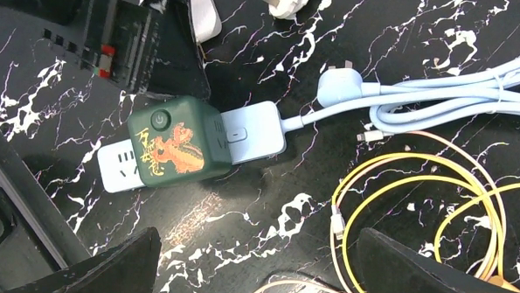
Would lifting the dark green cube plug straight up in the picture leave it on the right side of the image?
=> No
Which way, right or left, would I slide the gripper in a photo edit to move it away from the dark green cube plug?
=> Right
